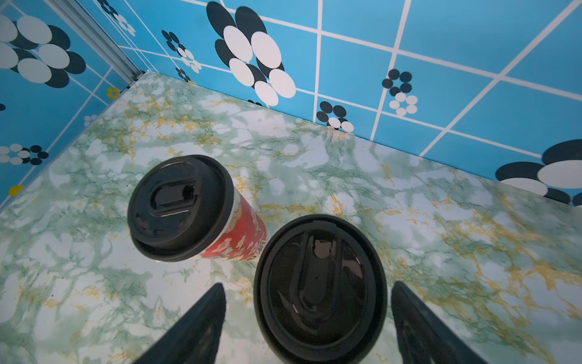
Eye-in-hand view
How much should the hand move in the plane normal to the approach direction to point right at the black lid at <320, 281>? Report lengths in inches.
right by 0.4 in; down by 0.9 in
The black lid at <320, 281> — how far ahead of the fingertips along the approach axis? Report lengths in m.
0.025 m
